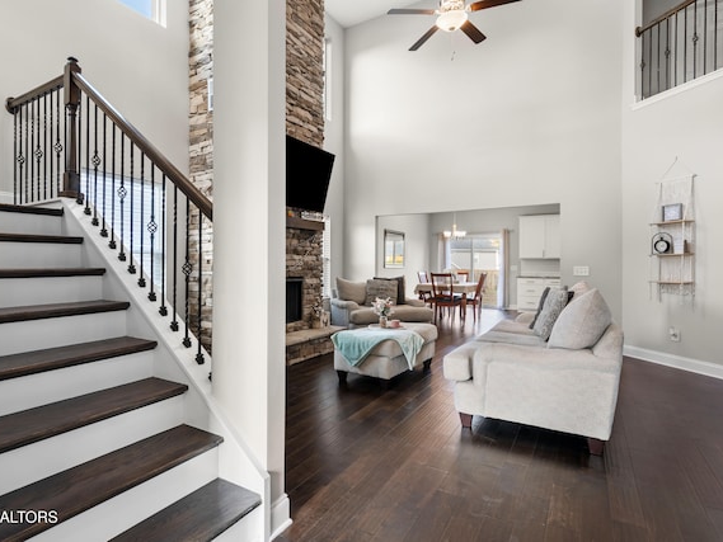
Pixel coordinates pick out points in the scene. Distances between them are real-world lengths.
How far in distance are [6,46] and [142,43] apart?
151cm

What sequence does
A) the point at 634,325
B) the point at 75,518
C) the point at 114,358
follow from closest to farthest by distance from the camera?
the point at 75,518 → the point at 114,358 → the point at 634,325

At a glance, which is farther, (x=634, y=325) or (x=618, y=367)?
(x=634, y=325)

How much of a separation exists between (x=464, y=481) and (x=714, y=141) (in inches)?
180

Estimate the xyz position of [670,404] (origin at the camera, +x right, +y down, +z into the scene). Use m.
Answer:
(2.64, 1.14, 3.51)

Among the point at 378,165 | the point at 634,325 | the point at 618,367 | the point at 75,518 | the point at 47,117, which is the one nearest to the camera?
the point at 75,518

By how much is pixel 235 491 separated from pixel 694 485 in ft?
7.92

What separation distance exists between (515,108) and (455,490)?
583cm

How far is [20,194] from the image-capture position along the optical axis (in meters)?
3.58

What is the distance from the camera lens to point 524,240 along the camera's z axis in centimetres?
995

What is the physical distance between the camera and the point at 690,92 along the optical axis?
4547 mm

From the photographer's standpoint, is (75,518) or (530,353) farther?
(530,353)

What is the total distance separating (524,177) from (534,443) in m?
4.50

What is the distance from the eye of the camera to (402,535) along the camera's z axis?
1769 millimetres

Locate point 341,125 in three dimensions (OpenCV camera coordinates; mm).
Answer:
(-409, -2876, 7843)

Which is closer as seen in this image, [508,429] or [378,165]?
[508,429]

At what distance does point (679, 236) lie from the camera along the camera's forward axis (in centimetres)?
465

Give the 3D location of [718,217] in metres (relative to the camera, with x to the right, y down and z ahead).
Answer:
(3.76, -0.56, 4.33)

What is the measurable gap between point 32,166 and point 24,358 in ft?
9.53

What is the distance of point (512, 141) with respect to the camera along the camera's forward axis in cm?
625

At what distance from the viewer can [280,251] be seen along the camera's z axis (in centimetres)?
180

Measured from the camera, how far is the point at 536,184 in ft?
19.9

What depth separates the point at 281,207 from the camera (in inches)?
71.0
